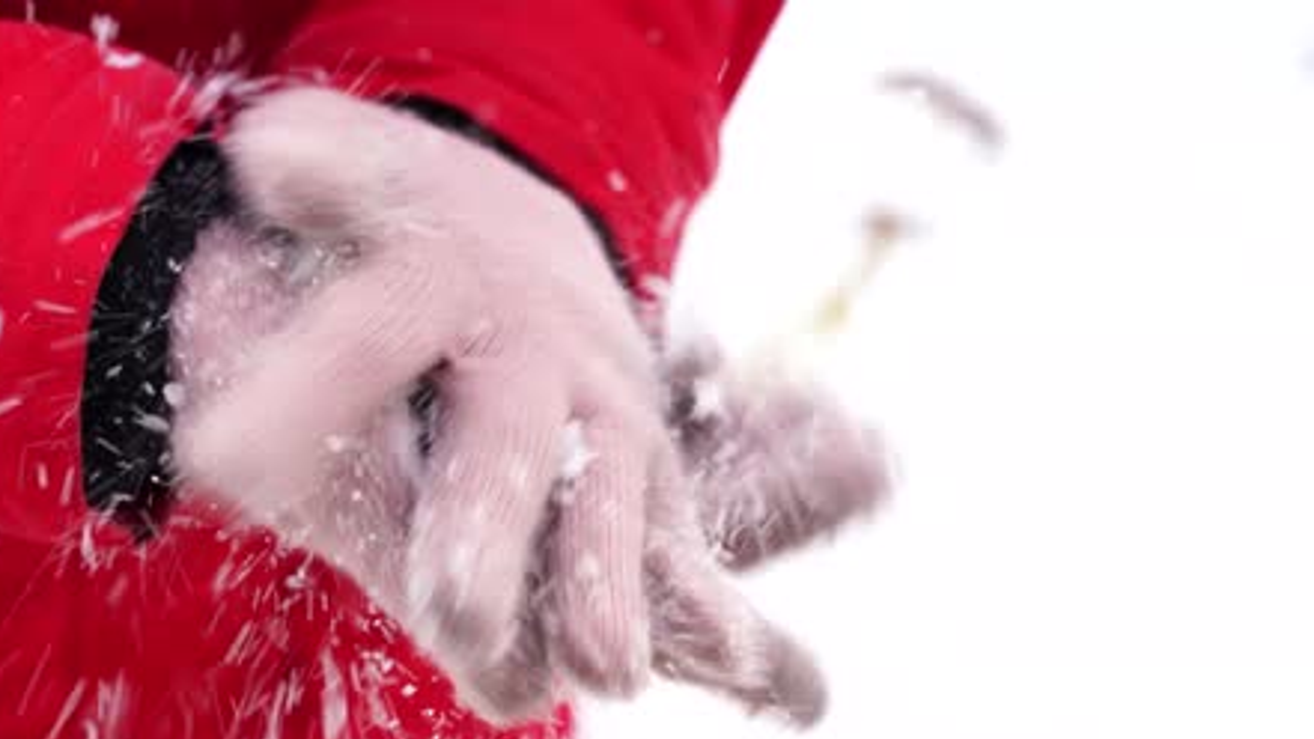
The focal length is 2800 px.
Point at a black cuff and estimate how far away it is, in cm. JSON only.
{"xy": [144, 341], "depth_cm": 60.2}
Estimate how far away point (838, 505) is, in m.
0.703
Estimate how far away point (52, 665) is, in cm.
77.4
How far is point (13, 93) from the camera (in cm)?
61.8
